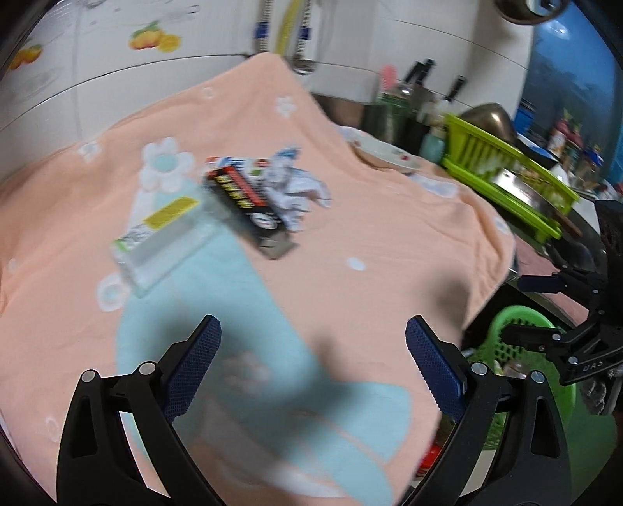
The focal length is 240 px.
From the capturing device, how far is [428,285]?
261mm

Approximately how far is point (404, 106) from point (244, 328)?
68.7cm

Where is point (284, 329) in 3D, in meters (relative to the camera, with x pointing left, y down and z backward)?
(0.026, 0.068, -0.201)

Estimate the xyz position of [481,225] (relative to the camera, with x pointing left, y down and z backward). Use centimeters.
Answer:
(-32.4, -5.1, -38.2)

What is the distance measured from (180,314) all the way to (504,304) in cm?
51.9

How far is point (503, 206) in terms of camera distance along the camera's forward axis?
463 mm

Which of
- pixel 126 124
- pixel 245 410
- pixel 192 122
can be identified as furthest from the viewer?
pixel 192 122

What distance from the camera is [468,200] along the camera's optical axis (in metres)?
0.419

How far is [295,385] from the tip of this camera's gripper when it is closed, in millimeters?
79

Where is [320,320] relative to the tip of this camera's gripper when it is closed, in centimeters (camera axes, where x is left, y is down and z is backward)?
(-0.6, 2.8, -8.2)

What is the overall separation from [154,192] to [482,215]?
22.99 inches

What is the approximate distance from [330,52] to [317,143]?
0.390 meters

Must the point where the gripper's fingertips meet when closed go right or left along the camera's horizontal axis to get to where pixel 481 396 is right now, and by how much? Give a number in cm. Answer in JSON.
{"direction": "right", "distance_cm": 5.2}

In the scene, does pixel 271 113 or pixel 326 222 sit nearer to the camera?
pixel 326 222

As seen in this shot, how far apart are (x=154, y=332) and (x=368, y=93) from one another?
0.762 metres

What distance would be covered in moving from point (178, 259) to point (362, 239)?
225 millimetres

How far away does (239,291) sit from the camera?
0.733 feet

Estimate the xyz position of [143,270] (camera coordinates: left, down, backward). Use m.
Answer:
(0.189, 0.021, -0.219)

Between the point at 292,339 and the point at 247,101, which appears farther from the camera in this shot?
the point at 247,101

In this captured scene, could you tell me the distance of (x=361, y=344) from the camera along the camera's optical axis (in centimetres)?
20.0

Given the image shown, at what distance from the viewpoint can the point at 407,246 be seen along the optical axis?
0.305m

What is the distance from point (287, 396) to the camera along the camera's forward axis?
6.24 inches

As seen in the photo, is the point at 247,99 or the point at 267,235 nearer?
the point at 267,235

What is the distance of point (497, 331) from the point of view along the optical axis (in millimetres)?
258

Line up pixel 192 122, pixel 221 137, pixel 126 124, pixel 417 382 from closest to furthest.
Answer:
pixel 417 382, pixel 126 124, pixel 192 122, pixel 221 137

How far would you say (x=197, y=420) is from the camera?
0.130 metres

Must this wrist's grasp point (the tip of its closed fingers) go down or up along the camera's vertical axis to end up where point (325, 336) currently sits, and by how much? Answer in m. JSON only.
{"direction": "down", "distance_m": 0.040}
